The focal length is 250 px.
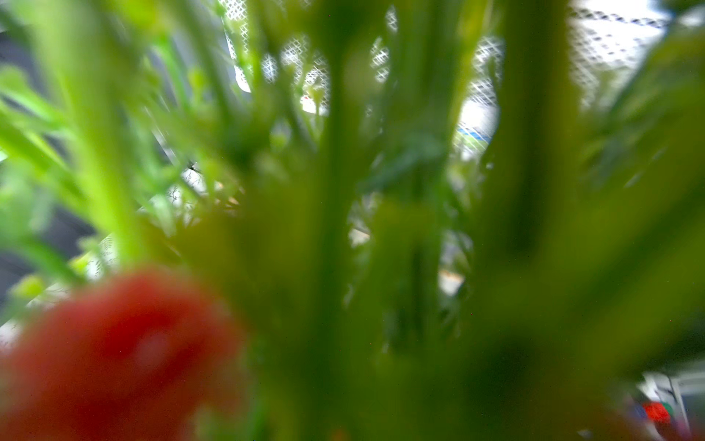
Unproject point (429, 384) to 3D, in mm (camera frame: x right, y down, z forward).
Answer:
(23, 41, 65)

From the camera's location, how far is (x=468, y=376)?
2.54 inches

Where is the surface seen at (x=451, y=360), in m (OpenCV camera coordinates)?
(0.029, 0.036, 0.066)

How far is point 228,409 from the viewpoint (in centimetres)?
6.2

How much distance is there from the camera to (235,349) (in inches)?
2.50

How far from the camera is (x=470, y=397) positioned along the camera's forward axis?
2.56 inches

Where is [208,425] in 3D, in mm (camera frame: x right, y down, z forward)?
(-37, 53, 68)

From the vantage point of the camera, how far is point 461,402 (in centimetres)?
7.1

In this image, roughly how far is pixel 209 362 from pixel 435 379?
58 millimetres

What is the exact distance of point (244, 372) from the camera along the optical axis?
0.208ft

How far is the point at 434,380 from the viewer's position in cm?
6.5

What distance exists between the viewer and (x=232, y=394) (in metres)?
0.062

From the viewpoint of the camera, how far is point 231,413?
0.062m
